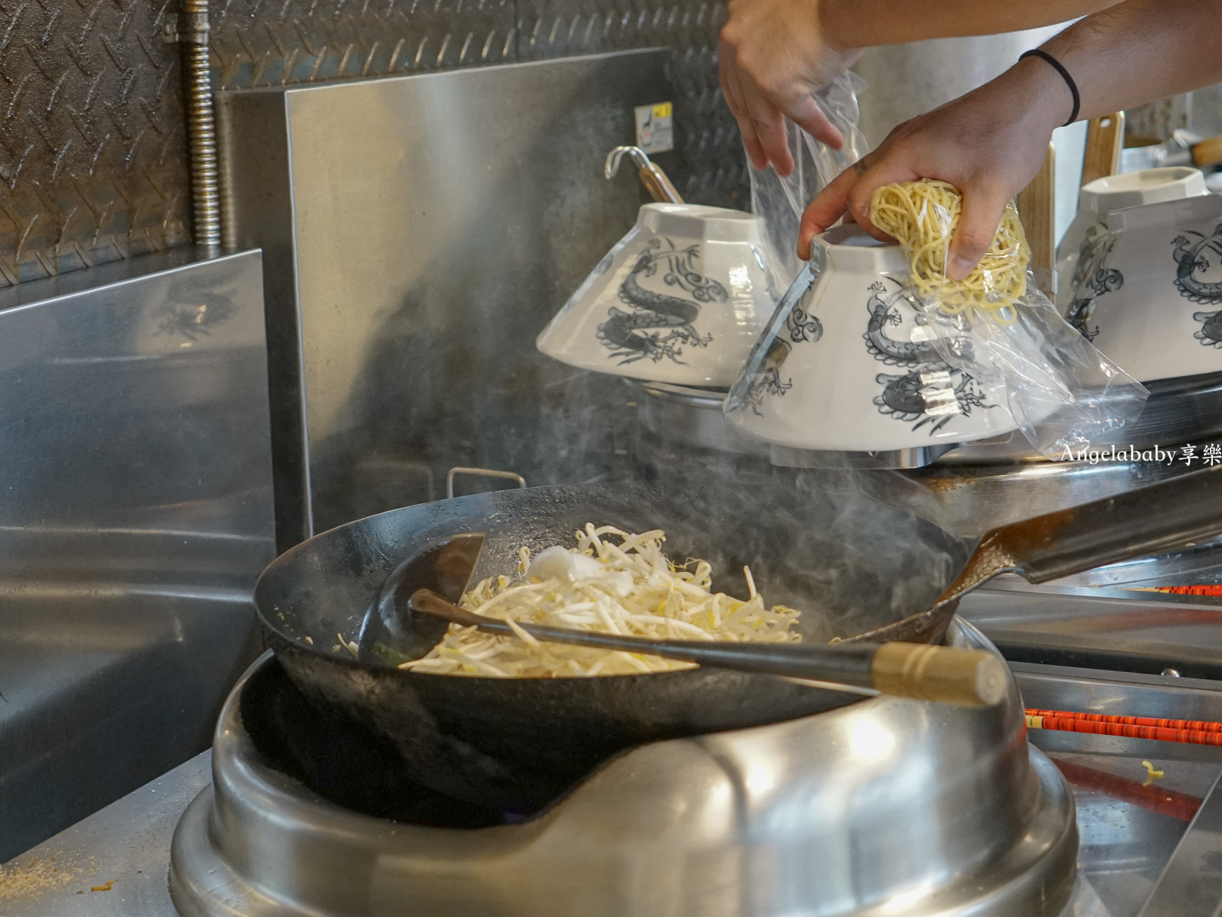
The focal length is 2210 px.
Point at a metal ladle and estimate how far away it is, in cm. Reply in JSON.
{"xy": [787, 658], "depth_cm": 99.7}
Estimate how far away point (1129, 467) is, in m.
1.61
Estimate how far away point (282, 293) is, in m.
1.82
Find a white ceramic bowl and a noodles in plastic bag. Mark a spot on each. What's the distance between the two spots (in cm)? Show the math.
White ceramic bowl: at (856, 364), depth ≈ 143.9 cm
Noodles in plastic bag: at (1006, 325), depth ≈ 148.9 cm
Offset across the image ≈ 10.8 cm
Depth offset = 148.9 − 143.9 = 5.0 cm
Straight-line distance = √(offset across the image² + depth offset²) = √(10.8² + 5.0²) = 11.9 cm
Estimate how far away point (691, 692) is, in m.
1.05
